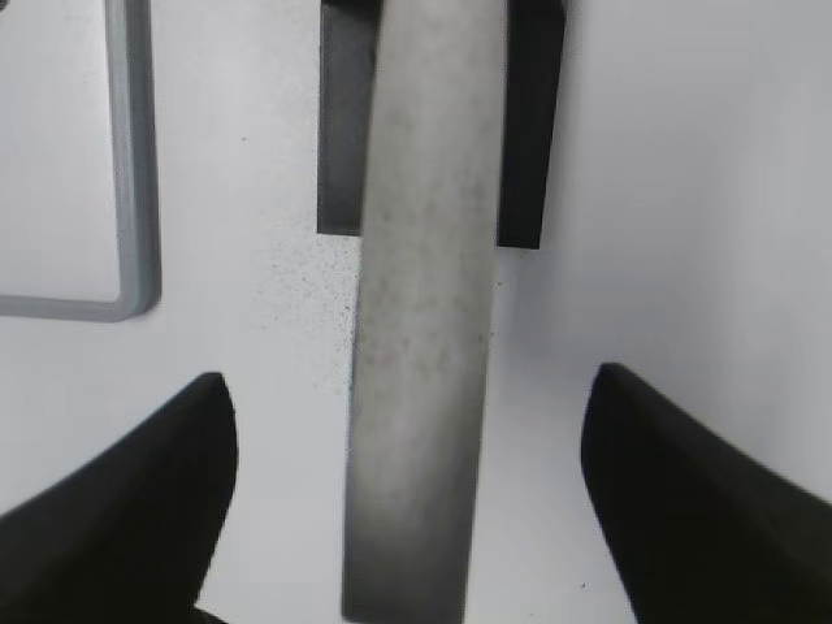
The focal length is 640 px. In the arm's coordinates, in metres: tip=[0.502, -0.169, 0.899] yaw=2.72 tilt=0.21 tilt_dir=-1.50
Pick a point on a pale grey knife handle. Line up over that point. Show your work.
Pale grey knife handle: at (416, 391)
Spot straight below the gripper: (412, 422)
Offset right in the picture ≈ 0.003 m
Offset up in the picture ≈ 0.018 m
Picture right, in the arm's axes = (cos(yaw), sin(yaw)) = (cos(2.72), sin(2.72)) = (-0.912, 0.409)
Picture up, in the arm's axes = (-sin(yaw), cos(yaw)) = (-0.409, -0.912)
Move = offset right * picture right + offset up * picture up = 0.003 * (-0.912, 0.409) + 0.018 * (-0.409, -0.912) = (-0.010, -0.015) m
Goal = tip + move = (0.502, -0.169) + (-0.010, -0.015) = (0.492, -0.184) m
Length of the move = sqrt((-0.010)^2 + (-0.015)^2) = 0.018 m
Lined up already (within 0.02 m)? 0.018 < 0.02, so yes
